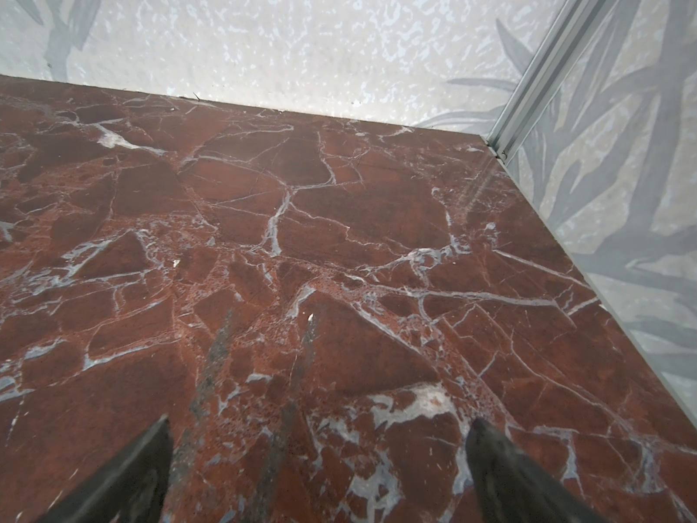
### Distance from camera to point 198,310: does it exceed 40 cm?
No.

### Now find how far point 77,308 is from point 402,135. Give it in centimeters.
Approximately 36.7 cm.

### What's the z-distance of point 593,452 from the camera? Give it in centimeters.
Approximately 18.7 cm.

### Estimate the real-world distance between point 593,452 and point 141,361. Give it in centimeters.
Approximately 26.4 cm.

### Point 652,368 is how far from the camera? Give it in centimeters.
Approximately 23.9 cm.

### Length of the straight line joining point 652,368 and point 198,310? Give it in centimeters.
Approximately 32.2 cm.

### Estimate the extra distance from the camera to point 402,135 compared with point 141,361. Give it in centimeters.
Approximately 23.2 cm.

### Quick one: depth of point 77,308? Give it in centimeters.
Approximately 16.1 cm.

